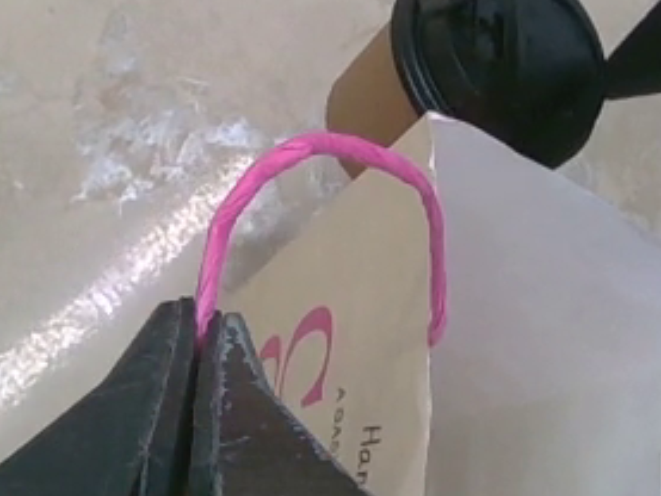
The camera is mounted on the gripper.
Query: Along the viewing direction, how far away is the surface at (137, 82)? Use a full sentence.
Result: In camera coordinates, the surface at (137, 82) has a depth of 49.9 cm.
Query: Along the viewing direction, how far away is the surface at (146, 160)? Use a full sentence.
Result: In camera coordinates, the surface at (146, 160) has a depth of 48.6 cm.
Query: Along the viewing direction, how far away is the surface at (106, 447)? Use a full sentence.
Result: In camera coordinates, the surface at (106, 447) has a depth of 8.8 cm.
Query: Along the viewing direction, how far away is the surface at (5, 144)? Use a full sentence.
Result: In camera coordinates, the surface at (5, 144) has a depth of 46.3 cm.
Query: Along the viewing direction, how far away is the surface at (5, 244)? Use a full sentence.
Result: In camera coordinates, the surface at (5, 244) has a depth of 44.8 cm.
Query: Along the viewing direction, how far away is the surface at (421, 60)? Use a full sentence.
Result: In camera coordinates, the surface at (421, 60) has a depth of 32.2 cm.
